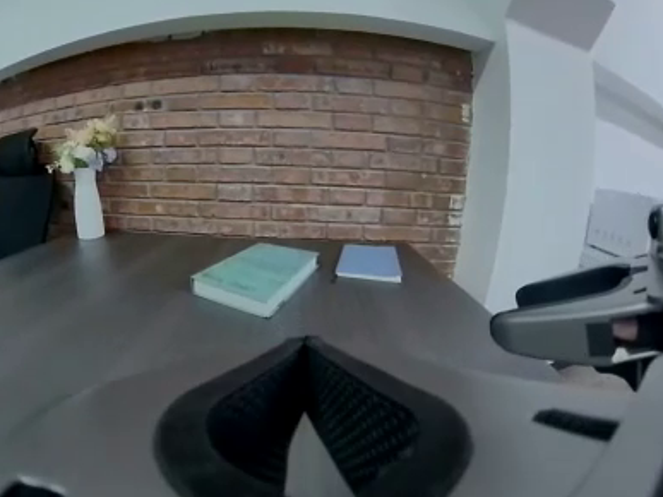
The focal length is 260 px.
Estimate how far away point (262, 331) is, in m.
0.365
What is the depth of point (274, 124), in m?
0.771
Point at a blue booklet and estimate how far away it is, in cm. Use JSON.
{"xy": [364, 263], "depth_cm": 62.5}
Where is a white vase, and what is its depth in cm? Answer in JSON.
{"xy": [86, 199], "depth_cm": 70.8}
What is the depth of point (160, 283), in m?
0.488
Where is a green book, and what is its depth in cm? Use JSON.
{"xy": [254, 281], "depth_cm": 45.7}
